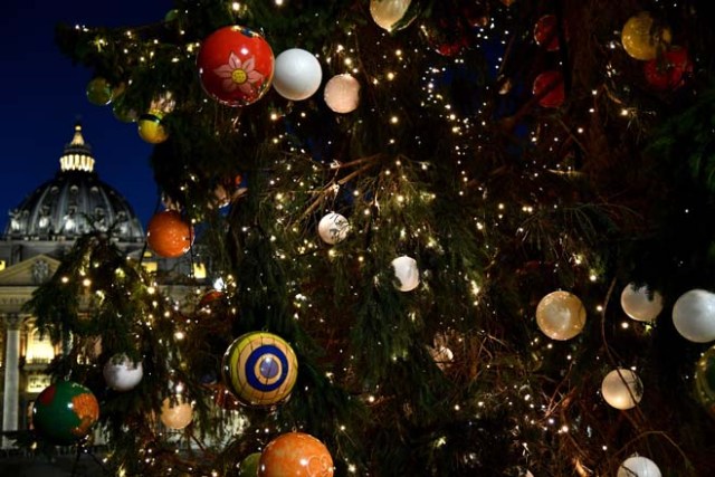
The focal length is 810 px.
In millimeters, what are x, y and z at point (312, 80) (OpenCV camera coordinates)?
(-189, -658, 3381)

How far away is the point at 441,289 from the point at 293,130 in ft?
4.90

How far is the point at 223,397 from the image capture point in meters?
5.24

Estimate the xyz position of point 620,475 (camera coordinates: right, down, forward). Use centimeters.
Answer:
(118, 106, 363)

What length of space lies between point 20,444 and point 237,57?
2020 millimetres

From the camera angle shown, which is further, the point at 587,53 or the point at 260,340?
the point at 587,53

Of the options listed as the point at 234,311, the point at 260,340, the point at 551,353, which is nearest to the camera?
the point at 260,340

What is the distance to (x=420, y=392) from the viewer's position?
4203 mm

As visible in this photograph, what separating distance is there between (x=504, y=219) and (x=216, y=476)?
2292mm

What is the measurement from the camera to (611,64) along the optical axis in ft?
15.3

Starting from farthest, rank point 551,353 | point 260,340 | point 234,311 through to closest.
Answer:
point 551,353 > point 234,311 > point 260,340

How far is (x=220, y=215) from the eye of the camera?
3.63 meters

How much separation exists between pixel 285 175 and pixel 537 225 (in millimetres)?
1520

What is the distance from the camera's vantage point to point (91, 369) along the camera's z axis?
12.1 ft

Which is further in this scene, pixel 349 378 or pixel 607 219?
pixel 349 378

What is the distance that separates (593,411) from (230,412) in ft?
7.79

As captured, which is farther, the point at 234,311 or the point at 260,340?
the point at 234,311

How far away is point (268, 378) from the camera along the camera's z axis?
2992mm

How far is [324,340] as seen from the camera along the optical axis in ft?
17.3

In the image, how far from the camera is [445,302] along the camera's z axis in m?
4.40

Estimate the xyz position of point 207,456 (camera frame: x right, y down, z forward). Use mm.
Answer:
(-1026, 1487, 5523)

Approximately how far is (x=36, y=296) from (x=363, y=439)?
1.94m

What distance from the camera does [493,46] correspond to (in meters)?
5.54
